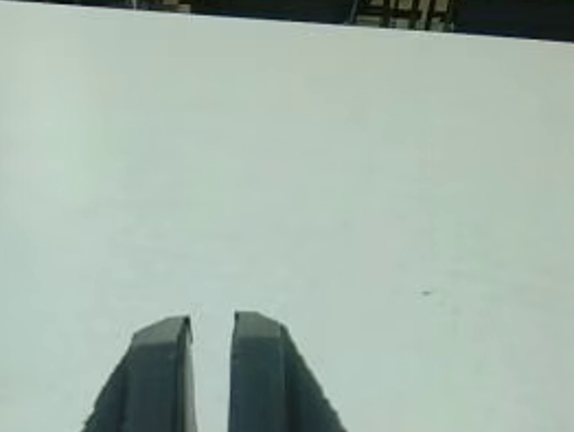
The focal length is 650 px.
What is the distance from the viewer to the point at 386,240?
29.5 cm

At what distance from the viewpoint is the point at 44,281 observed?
0.250 meters

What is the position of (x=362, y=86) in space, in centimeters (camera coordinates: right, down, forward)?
(5.0, -8.6, 48.5)

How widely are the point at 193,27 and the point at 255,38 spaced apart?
0.213 ft

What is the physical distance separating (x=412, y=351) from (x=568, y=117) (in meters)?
0.273

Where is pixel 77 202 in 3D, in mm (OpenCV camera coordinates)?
(-101, -7, 313)

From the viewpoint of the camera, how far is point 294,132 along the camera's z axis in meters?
0.405

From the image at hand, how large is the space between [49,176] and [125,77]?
6.53 inches

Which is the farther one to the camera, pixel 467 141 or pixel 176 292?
pixel 467 141

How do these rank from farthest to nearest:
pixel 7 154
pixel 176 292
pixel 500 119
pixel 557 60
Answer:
pixel 557 60 → pixel 500 119 → pixel 7 154 → pixel 176 292

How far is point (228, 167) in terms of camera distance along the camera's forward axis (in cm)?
35.7

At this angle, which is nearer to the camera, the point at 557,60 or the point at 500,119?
the point at 500,119

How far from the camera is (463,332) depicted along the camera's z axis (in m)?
0.238

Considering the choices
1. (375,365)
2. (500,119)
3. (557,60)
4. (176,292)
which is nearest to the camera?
(375,365)

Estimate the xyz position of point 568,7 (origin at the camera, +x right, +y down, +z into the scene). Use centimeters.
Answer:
(91.0, -65.6, 244.5)

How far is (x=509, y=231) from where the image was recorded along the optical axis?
30.8cm

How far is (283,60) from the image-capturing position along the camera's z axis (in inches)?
21.16

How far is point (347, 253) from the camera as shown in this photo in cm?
28.3

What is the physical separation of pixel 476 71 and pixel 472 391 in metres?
0.359

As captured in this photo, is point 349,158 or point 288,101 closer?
point 349,158

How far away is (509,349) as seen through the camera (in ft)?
0.756

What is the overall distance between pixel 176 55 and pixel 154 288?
0.331 meters

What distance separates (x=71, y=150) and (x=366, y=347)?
22.1cm
